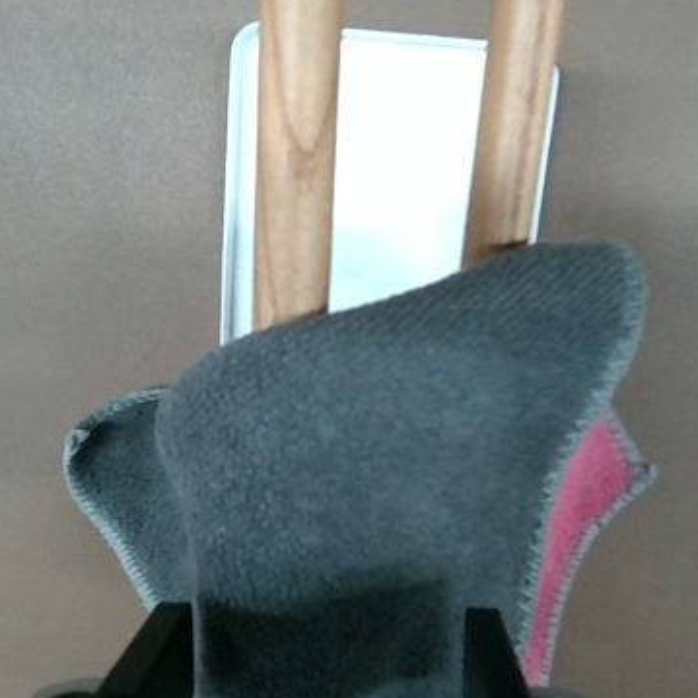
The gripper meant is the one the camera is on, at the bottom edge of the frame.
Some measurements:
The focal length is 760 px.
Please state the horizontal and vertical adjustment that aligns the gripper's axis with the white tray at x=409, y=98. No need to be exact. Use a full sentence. The alignment correction needed for the white tray at x=409, y=98 in the gripper's own frame is 2 cm to the right and 15 cm up.
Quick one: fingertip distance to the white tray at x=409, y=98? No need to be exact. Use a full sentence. The distance separating the white tray at x=409, y=98 from the fingertips is 18 cm.
